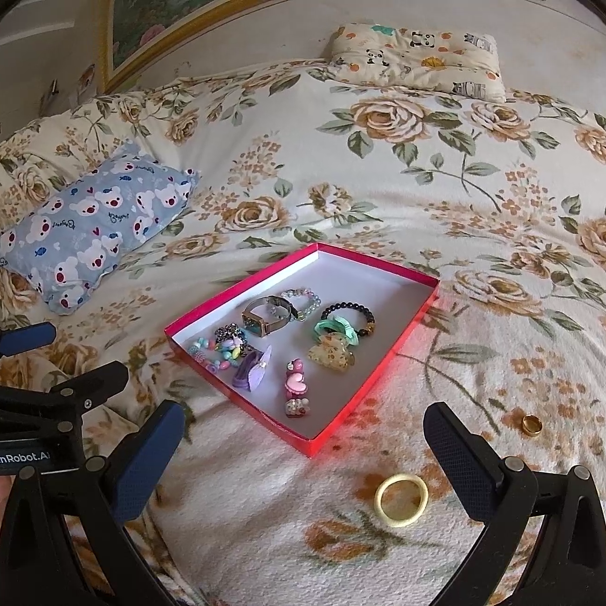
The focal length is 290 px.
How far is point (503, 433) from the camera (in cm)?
18.4
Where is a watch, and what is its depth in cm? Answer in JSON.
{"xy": [255, 322], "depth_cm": 31.3}
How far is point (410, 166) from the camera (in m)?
0.520
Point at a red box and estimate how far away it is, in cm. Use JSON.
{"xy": [398, 293], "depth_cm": 37.4}
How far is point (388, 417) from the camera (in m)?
0.221
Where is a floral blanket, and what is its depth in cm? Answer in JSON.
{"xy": [533, 203], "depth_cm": 42.3}
